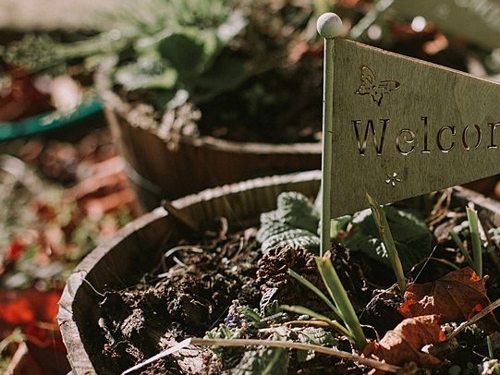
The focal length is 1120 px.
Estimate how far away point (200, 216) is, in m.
0.668
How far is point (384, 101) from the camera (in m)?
0.566
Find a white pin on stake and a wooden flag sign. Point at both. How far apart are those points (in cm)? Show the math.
White pin on stake: at (329, 34), depth ~ 54.3 cm
Wooden flag sign: at (435, 127), depth ~ 57.5 cm
Offset across the image ~ 6.9 cm
Depth offset = 57.5 - 54.3 = 3.2 cm
Straight-line distance = sqrt(offset across the image**2 + depth offset**2) = sqrt(6.9**2 + 3.2**2) = 7.6 cm
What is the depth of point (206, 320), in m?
0.590
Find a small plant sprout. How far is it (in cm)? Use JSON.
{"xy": [388, 242], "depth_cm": 57.5}
